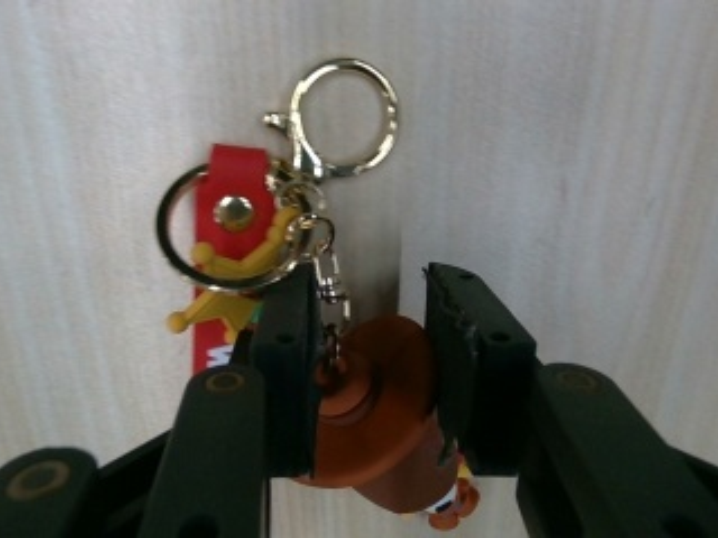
Question: Quick one: depth of pixel x=539, y=193? Report lengths in millimetres.
Answer: 115

Question: Less than 64 mm from the camera: is that where the red strap at x=232, y=220 is? (Y/N)
Answer: N

Question: What's the range from the camera to pixel x=530, y=108? Report lengths in millimetres.
Answer: 108

Question: the depth at pixel x=591, y=32? Report lengths in millimetres.
Answer: 105

Question: Let me know the depth of pixel x=178, y=391. Report lengths in millimetres.
Answer: 116

Question: Checking: how far is the red strap at x=232, y=220 from pixel x=669, y=202? Report lengths in millimetres.
Answer: 104

Question: I'm trying to figure out if pixel x=669, y=202 or pixel x=263, y=61 is closer to the camera. Which?
Answer: pixel x=263, y=61

